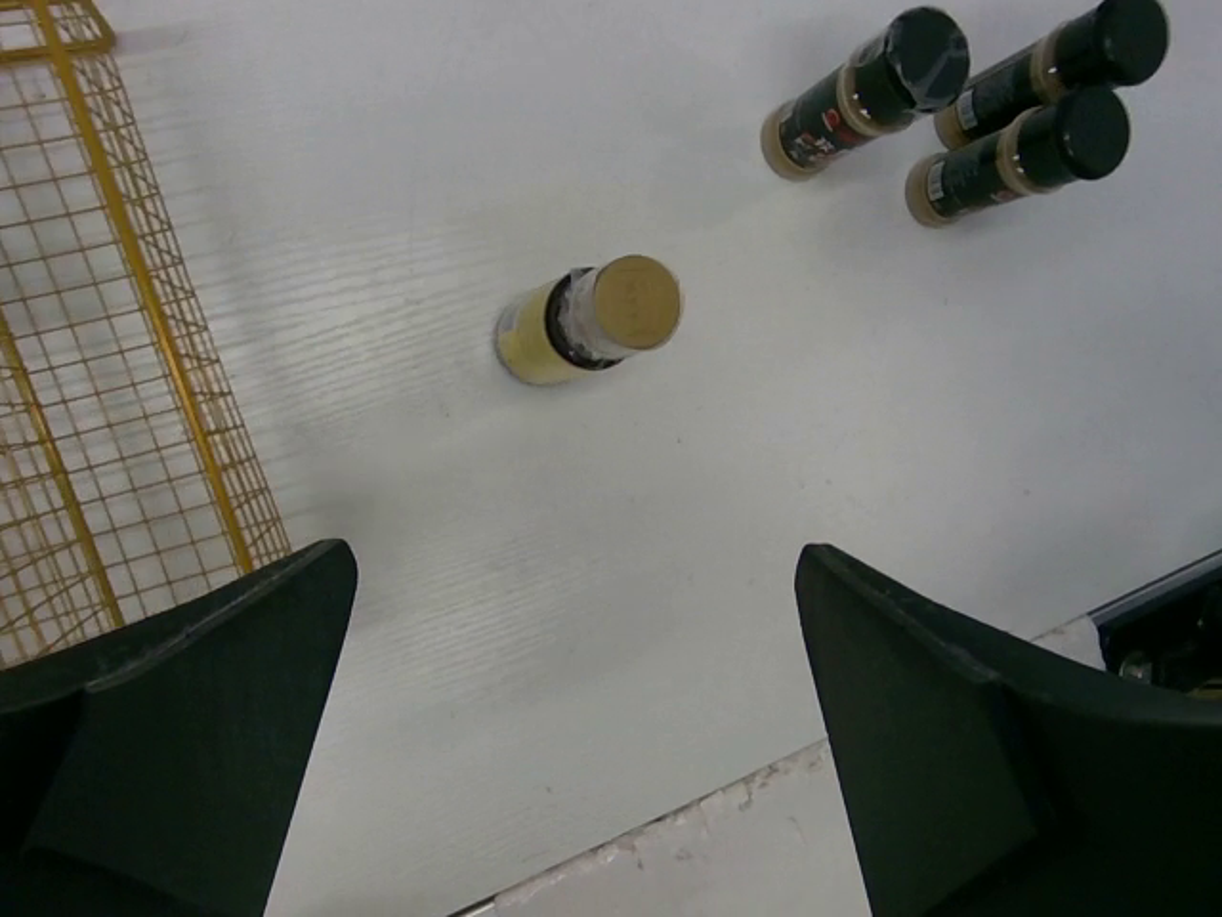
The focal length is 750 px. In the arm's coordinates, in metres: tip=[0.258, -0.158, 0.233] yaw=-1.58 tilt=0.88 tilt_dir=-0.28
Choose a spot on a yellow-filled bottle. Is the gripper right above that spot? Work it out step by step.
Yellow-filled bottle: at (583, 319)
Where the gripper would land: (449, 484)
Error right in the image ≈ 0.024 m
Error up in the image ≈ 0.058 m
Image right, in the arm's axes = (cos(yaw), sin(yaw)) = (cos(-1.58), sin(-1.58)) = (-0.009, -1.000)
Image up, in the arm's axes = (-sin(yaw), cos(yaw)) = (1.000, -0.009)
Move = error right × image right + error up × image up = 0.024 × (-0.009, -1.000) + 0.058 × (1.000, -0.009) = (0.058, -0.025) m
New position = tip + move = (0.258, -0.158) + (0.058, -0.025) = (0.316, -0.183) m
Length of the move = √(0.058² + (-0.025)²) = 0.063 m
Lined up (within 0.02 m)? 0.063 ≥ 0.02, so no
